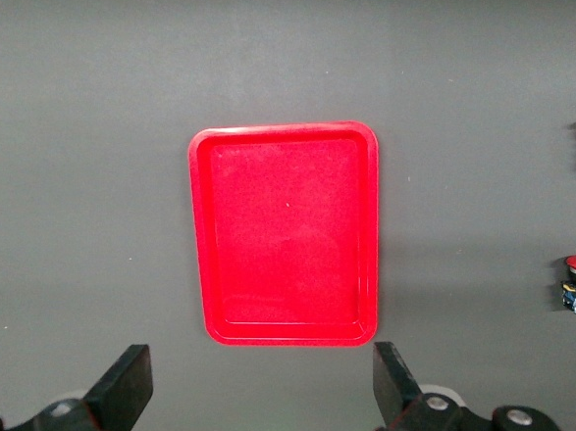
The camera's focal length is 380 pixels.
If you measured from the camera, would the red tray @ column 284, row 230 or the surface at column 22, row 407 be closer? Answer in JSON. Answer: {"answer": "red tray @ column 284, row 230"}
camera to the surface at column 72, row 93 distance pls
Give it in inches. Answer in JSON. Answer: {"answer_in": 22.4}
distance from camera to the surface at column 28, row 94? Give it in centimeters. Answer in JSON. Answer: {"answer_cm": 57.7}
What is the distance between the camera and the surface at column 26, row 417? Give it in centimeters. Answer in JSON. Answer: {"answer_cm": 69.3}
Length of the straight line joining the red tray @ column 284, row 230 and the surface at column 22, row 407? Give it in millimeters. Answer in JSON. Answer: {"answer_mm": 600}
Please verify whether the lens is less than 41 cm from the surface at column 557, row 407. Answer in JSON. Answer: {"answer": false}
